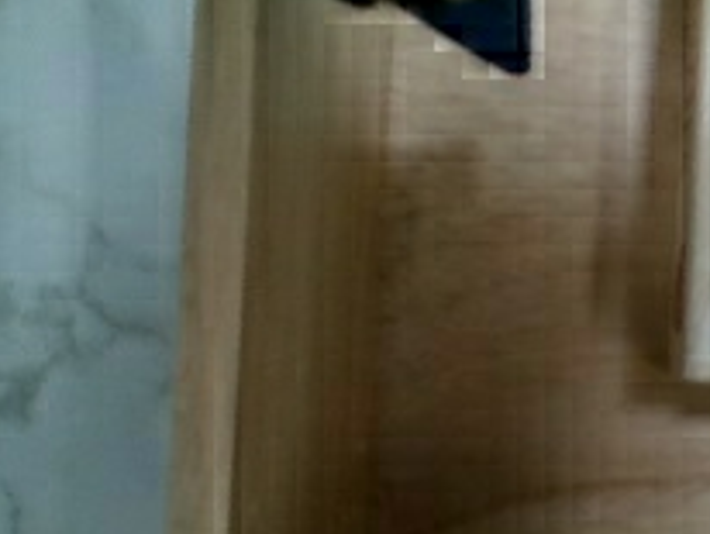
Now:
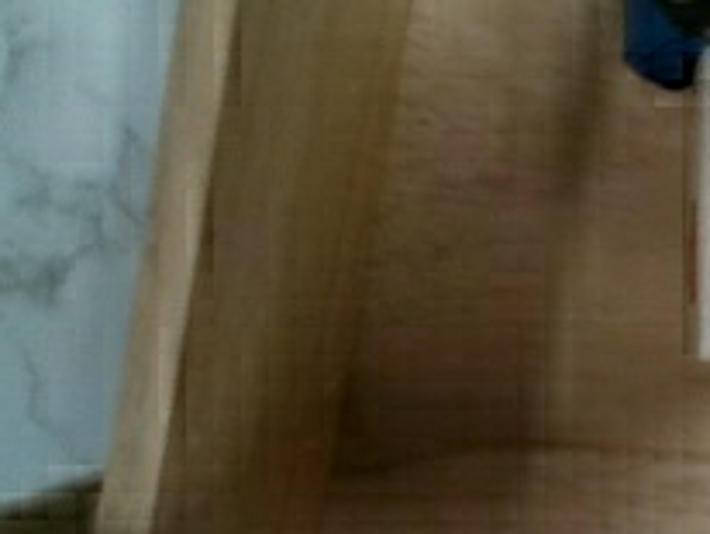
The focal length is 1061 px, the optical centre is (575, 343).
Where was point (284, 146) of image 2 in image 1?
[307, 185]
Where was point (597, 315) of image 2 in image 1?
[628, 344]
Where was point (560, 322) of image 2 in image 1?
[589, 356]
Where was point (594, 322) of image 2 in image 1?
[625, 351]
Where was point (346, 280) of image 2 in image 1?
[364, 339]
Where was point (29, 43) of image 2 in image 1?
out of view
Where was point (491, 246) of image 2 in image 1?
[507, 287]
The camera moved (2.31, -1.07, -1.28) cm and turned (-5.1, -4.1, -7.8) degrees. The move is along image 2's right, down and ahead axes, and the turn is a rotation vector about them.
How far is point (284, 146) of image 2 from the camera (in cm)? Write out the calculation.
In image 1: (307, 185)
Lens distortion: small
Without the rotation = (307, 185) rotated by (5.1, 4.1, 7.8) degrees = (412, 60)
Disparity in x = 412 − 284 = 128 px
Pixels from centre = 412 − 575 = -163 px
Depth = (focal length × move right − pixels from centre × move ahead) ÷ disparity = (1061 × 2.31 − (-163) × (-1.28)) ÷ 128 = (2450.91 − 208.64) ÷ 128 = 2242.27 ÷ 128 = 17.5 cm
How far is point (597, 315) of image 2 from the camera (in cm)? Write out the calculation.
In image 1: (628, 344)
Lens distortion: small
Without the rotation = (628, 344) rotated by (5.1, 4.1, 7.8) degrees = (710, 262)
Disparity in x = 710 − 597 = 113 px
Pixels from centre = 710 − 575 = 135 px
Depth = (focal length × move right − pixels from centre × move ahead) ÷ disparity = (1061 × 2.31 − 135 × (-1.28)) ÷ 113 = (2450.91 − (-172.8)) ÷ 113 = 2623.71 ÷ 113 = 23.2 cm
